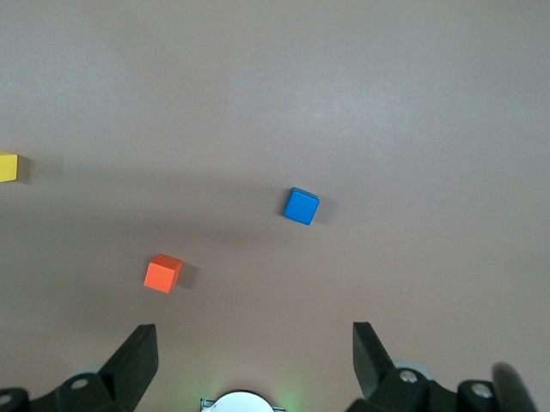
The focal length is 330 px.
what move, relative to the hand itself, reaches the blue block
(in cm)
right by 6.0 centimetres, up by 1.4 centimetres, forward by 42.5 centimetres
